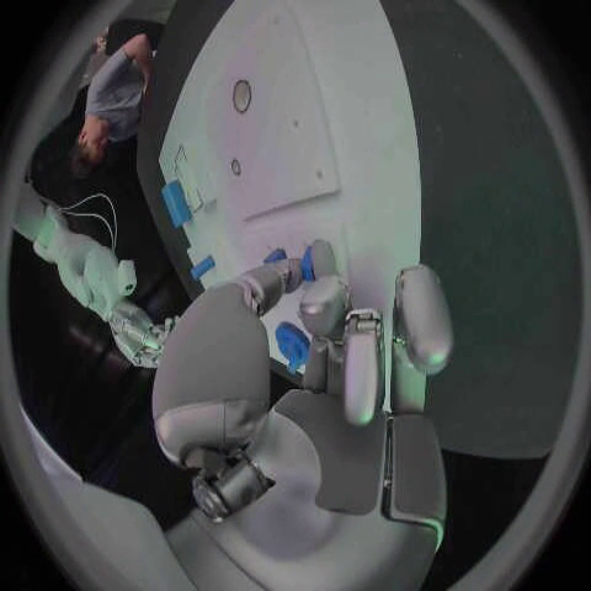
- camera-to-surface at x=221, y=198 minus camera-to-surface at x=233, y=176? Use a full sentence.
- Subtracting the depth of the surface at x=233, y=176 from that of the surface at x=221, y=198 gives 1.4 inches.
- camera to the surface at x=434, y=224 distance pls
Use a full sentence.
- Relative to the camera, the surface at x=434, y=224 sits at a depth of 3.0 inches.
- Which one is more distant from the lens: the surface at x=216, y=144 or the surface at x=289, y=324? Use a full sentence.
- Between the surface at x=216, y=144 and the surface at x=289, y=324, the greater distance from the camera belongs to the surface at x=289, y=324.
